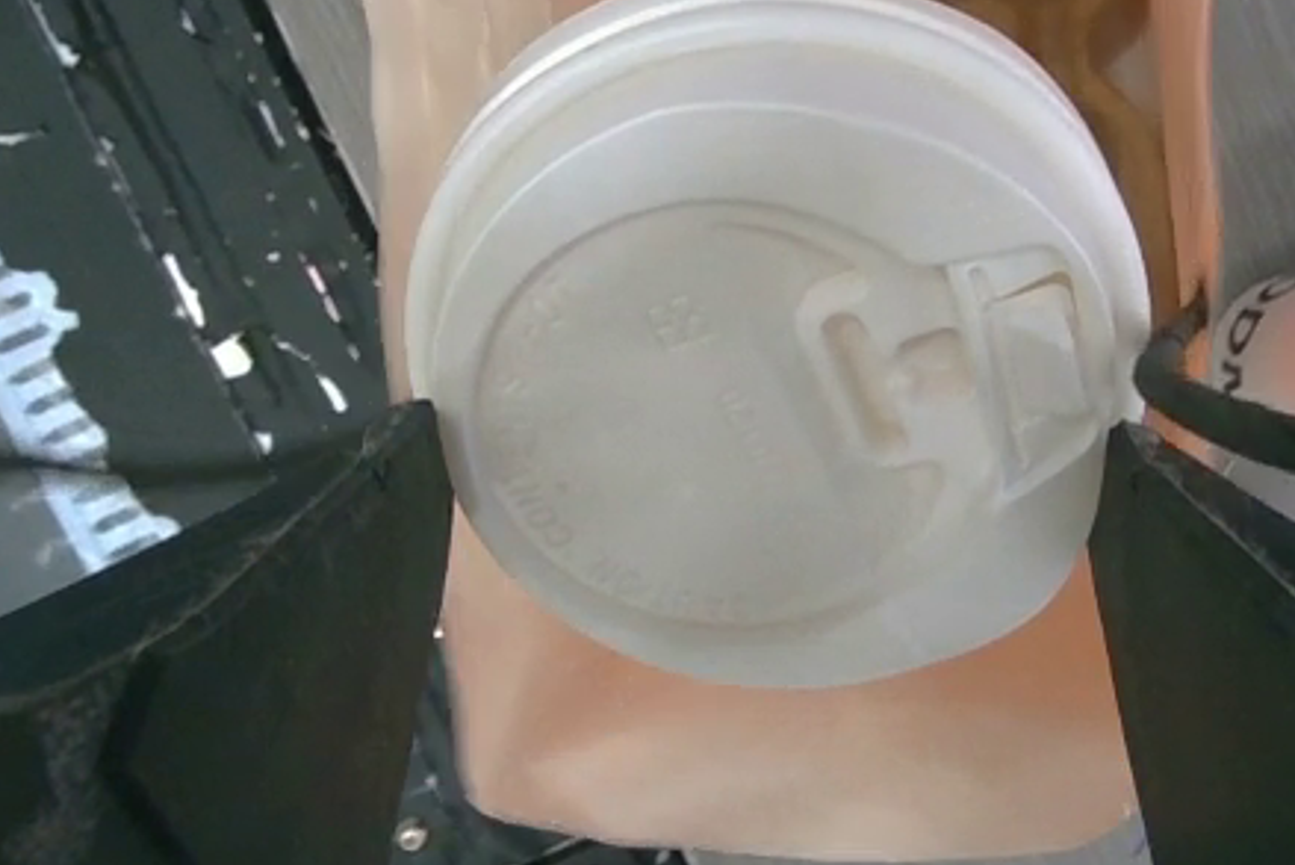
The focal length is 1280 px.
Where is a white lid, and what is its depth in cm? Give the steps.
Pixel: (780, 290)
Opposite edges: (440, 188), (1098, 458)
Apparent size = √((1098 - 440)² + (458 - 188)²) = 711 px
True size ≈ 7.5 cm
Depth = focal length · true size / apparent size = 1280 · 7.5 / 711 = 13.5 cm
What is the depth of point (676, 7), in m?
0.127
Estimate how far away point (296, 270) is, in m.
0.419
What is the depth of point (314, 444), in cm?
42.6
